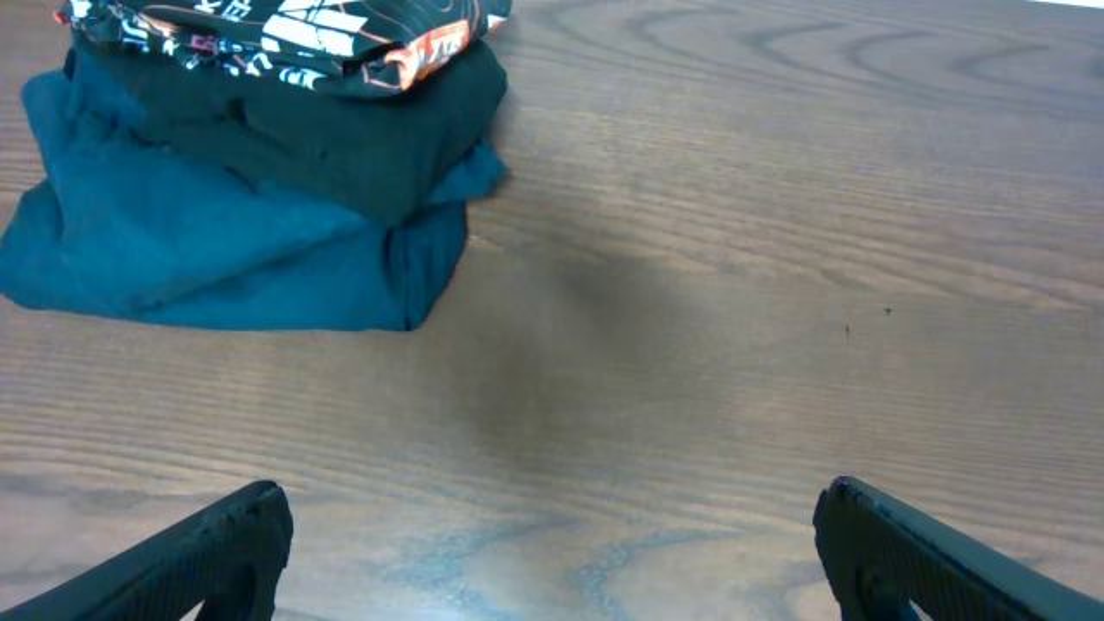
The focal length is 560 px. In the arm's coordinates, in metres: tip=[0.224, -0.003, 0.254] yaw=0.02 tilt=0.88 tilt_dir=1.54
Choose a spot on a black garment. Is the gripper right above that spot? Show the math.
Black garment: pixel (363, 152)
Going straight down, the gripper lands at: (522, 547)
Error right in the image ≈ -0.099 m
Error up in the image ≈ 0.201 m
Image right, in the arm's axes = (cos(yaw), sin(yaw)) = (cos(0.02), sin(0.02)) = (1.000, 0.020)
Image up, in the arm's axes = (-sin(yaw), cos(yaw)) = (-0.020, 1.000)
Move = error right × image right + error up × image up = -0.099 × (1.000, 0.020) + 0.201 × (-0.020, 1.000) = (-0.103, 0.199) m
New position = tip + move = (0.224, -0.003) + (-0.103, 0.199) = (0.121, 0.196) m
Length of the move = √((-0.103)² + 0.199²) = 0.224 m
Lined up (within 0.02 m)? 0.224 ≥ 0.02, so no
